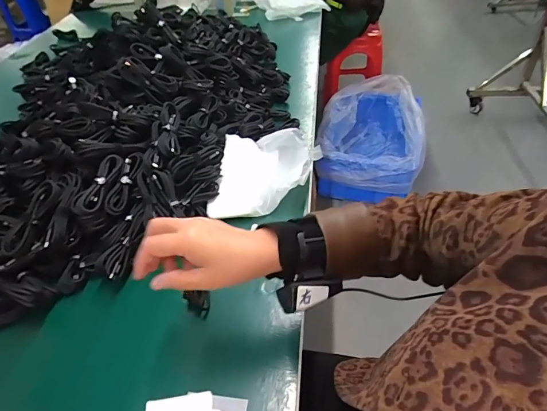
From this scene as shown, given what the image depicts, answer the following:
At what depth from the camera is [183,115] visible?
0.738 meters

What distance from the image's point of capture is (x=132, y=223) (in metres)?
0.534

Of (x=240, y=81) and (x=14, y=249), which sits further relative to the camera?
(x=240, y=81)

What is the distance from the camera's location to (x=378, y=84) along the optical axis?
1.808m

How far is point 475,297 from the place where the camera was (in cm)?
27.6

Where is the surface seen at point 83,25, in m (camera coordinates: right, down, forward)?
(-0.736, -0.698, 1.397)

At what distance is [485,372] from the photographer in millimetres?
221

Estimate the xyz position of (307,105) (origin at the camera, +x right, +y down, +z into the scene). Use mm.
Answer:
(77, -230, 827)

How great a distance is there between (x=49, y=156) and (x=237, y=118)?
13.35 inches

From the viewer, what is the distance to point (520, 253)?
0.244 m

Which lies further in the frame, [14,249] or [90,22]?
[90,22]

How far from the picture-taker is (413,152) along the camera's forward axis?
148.6 centimetres

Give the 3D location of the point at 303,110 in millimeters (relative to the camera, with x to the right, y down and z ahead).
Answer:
(66, -213, 807)

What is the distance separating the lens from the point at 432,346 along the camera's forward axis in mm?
262

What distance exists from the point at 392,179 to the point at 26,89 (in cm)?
124.6

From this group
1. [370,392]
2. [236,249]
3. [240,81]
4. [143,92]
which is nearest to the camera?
[370,392]

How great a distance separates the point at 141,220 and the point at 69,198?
106mm

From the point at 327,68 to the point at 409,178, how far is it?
97.7 centimetres

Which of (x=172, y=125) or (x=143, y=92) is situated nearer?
(x=172, y=125)

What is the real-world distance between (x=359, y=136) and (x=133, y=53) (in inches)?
57.95

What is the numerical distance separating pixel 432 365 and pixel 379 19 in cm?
191.7

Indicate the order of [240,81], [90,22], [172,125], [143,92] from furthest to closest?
[90,22], [240,81], [143,92], [172,125]

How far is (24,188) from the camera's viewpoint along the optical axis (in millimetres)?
523
